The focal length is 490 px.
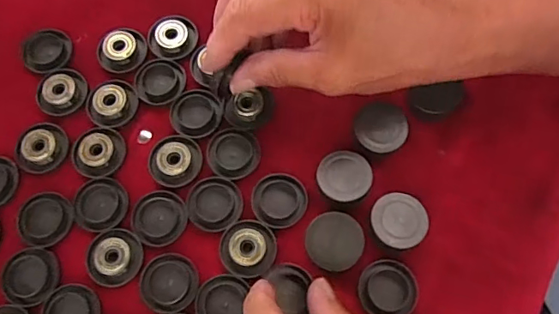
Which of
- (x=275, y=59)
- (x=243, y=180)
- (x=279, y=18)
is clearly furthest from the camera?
(x=243, y=180)

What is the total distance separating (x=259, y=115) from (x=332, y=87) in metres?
0.07

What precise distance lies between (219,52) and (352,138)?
3.73 inches

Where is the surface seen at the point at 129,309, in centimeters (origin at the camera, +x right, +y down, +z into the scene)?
(-8.5, 8.7, 28.2)

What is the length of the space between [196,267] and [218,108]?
0.10m

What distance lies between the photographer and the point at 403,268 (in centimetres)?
28.4

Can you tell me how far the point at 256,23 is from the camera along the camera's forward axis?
0.795 feet

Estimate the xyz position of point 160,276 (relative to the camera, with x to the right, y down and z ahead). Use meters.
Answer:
(-0.069, 0.069, 0.286)

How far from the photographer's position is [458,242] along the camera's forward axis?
0.29 metres

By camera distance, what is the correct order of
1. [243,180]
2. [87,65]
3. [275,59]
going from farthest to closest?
[87,65] → [243,180] → [275,59]

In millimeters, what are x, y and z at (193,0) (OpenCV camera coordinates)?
(-61, -111, 349)

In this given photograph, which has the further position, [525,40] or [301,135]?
[301,135]

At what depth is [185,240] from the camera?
0.29 metres

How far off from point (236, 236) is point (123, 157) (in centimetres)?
9.0

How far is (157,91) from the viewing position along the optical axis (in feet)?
1.06

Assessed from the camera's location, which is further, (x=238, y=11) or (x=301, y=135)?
(x=301, y=135)

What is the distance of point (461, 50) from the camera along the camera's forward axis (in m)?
0.26

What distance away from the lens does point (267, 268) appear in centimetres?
28.4

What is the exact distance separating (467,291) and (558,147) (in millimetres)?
110

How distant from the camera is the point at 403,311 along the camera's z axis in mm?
275

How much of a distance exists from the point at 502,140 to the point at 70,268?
27.4 centimetres

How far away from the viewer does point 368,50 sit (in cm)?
24.4

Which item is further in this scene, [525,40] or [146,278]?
[146,278]
